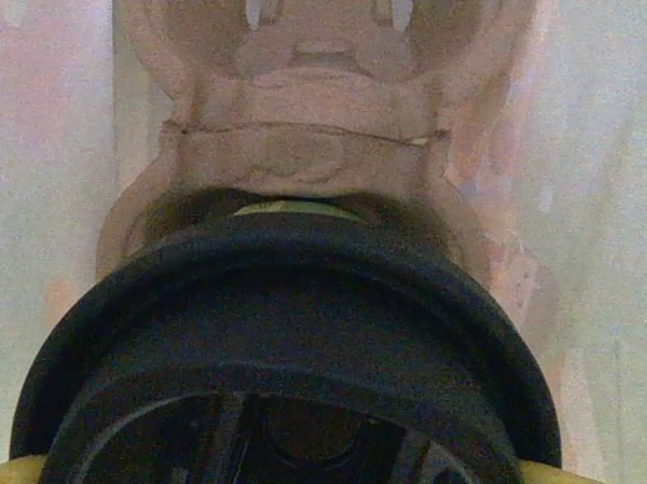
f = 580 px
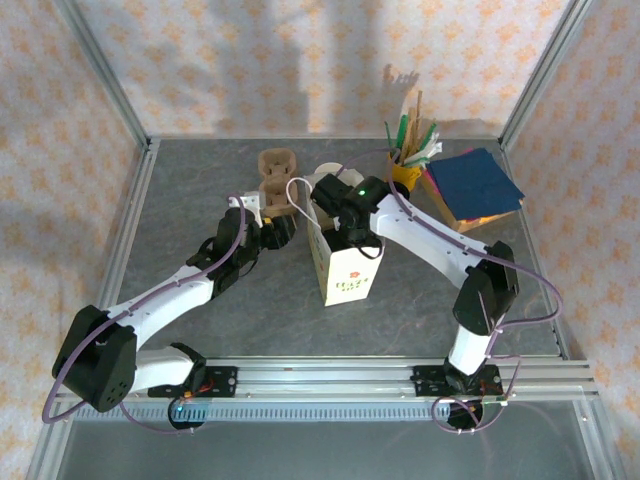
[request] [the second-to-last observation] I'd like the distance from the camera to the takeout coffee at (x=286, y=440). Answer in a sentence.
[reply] The estimated depth of the takeout coffee at (x=286, y=440) from the camera is 8.4 cm.
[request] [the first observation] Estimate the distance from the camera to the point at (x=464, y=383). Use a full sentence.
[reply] The camera's distance to the point at (x=464, y=383) comes out to 8.1 cm.
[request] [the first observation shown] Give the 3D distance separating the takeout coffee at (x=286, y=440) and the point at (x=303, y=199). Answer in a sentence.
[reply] The real-world distance between the takeout coffee at (x=286, y=440) and the point at (x=303, y=199) is approximately 5.6 cm.
